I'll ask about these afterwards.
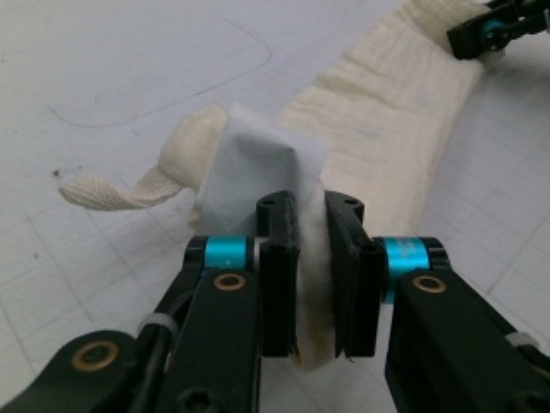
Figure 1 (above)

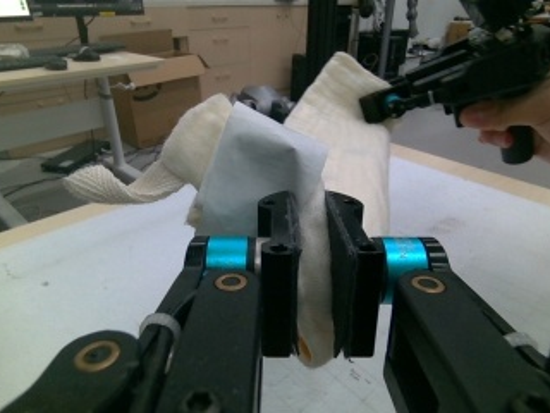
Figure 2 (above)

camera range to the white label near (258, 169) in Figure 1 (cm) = 12
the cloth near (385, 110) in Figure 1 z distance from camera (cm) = 20
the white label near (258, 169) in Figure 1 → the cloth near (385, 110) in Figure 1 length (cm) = 12
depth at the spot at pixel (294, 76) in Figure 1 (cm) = 24
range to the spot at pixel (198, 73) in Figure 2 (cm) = 246
